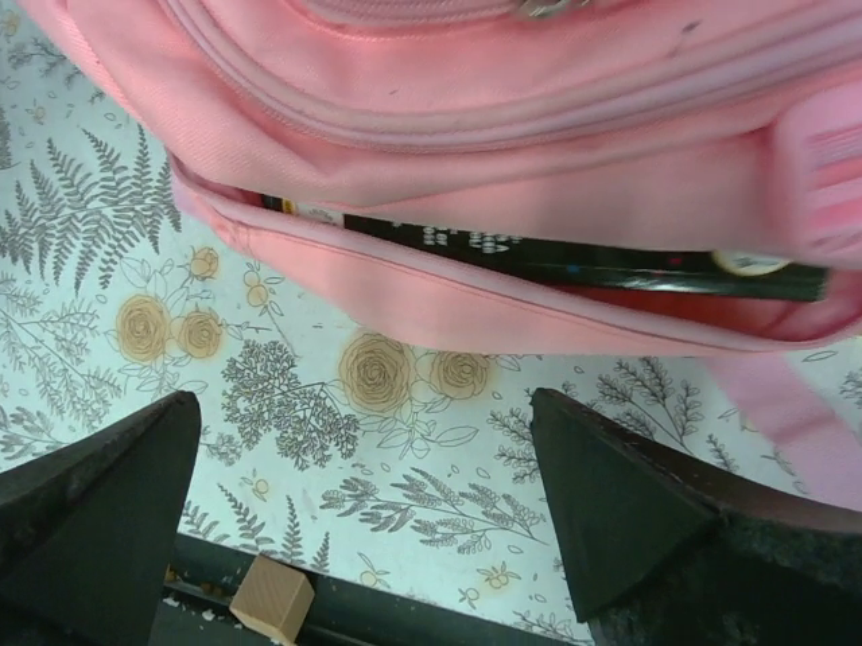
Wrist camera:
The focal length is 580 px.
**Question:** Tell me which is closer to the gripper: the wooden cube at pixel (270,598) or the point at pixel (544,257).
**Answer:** The point at pixel (544,257)

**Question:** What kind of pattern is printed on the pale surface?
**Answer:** Flowers, ferns and leafy sprigs

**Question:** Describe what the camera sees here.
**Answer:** A pink zippered bag lies on a pale surface printed with plants and flowers, and a flat black item is tucked into its open front pocket. Two dark gripper fingers reach in from the lower corners. A small wooden block sits on a dark area at the bottom edge.

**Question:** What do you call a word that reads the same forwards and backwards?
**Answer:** A word that reads the same in both directions is called a palindrome.

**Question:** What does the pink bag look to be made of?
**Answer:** Woven fabric

